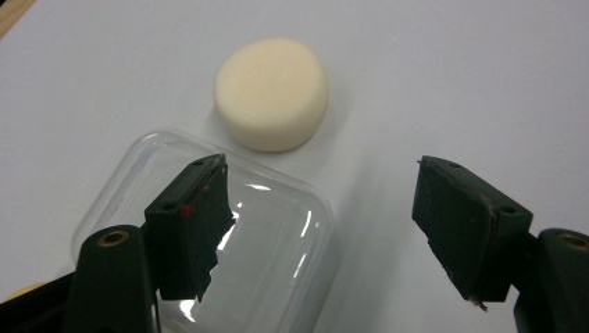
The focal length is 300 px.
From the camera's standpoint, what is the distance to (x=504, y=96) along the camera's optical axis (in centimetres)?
18.1

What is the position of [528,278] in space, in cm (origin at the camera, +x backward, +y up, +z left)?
(-6.5, -2.4, -5.1)

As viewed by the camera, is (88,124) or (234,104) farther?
(88,124)

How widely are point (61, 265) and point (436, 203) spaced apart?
0.715ft

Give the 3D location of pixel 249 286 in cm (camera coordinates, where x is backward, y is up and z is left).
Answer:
(-16.4, -6.5, 2.5)

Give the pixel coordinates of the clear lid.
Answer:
[263,246]

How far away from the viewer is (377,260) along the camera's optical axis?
15.9 cm

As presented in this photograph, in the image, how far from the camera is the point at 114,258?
0.06 metres

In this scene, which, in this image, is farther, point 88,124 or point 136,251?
point 88,124

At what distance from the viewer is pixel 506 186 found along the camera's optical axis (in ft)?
0.53

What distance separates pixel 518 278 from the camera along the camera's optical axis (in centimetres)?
6.9

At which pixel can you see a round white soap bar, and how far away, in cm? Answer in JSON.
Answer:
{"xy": [271, 92], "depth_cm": 16.2}

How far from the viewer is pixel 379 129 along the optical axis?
0.19 meters

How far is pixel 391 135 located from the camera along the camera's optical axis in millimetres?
183

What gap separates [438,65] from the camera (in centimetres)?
19.6

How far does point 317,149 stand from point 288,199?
0.04m

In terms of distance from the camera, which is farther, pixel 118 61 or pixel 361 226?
pixel 118 61

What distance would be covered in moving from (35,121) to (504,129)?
33.2 cm

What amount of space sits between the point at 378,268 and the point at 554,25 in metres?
0.19
